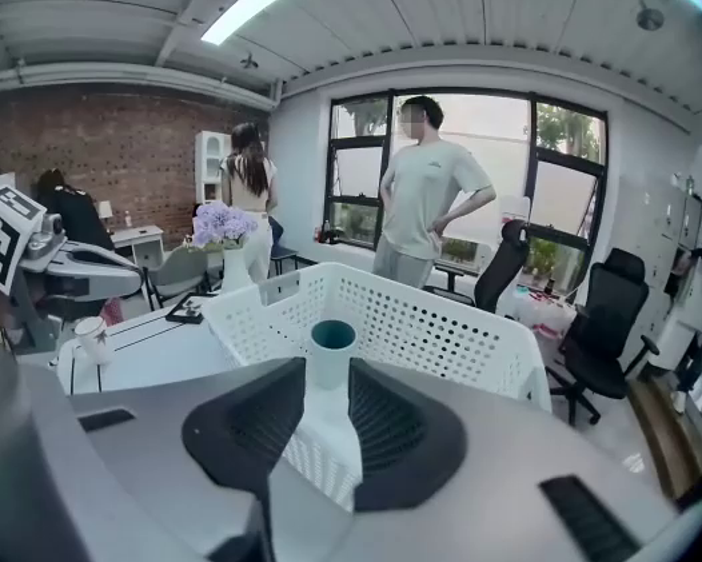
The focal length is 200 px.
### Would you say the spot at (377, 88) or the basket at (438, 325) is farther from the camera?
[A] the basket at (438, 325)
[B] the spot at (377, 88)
[B] the spot at (377, 88)

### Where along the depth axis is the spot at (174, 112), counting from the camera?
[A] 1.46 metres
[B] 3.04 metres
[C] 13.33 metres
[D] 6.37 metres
[A] 1.46 metres

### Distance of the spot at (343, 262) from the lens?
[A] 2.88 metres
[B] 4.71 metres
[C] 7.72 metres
[A] 2.88 metres

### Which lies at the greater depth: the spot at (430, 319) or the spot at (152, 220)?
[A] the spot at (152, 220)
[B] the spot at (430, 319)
[A] the spot at (152, 220)

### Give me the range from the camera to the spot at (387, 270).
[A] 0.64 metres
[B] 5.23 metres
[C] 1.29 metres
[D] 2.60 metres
[C] 1.29 metres

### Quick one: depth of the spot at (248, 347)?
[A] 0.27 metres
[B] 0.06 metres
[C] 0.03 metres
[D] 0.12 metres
[A] 0.27 metres

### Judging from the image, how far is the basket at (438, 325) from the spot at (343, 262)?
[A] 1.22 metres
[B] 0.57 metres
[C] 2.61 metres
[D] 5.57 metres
[C] 2.61 metres

